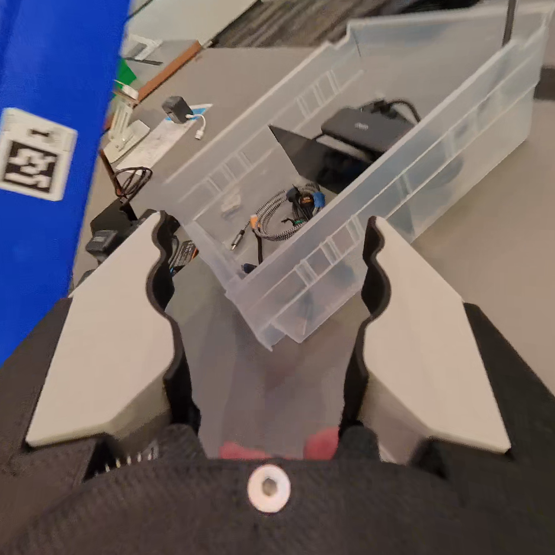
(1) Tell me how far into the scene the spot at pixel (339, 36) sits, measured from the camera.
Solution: 2.393 m
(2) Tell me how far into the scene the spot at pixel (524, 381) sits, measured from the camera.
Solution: 0.073 m
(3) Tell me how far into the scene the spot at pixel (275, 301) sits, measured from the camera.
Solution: 0.244 m
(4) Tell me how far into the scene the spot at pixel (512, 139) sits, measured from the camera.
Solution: 0.286 m
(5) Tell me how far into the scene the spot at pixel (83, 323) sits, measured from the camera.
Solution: 0.081 m
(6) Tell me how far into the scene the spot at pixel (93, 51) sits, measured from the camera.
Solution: 0.178 m
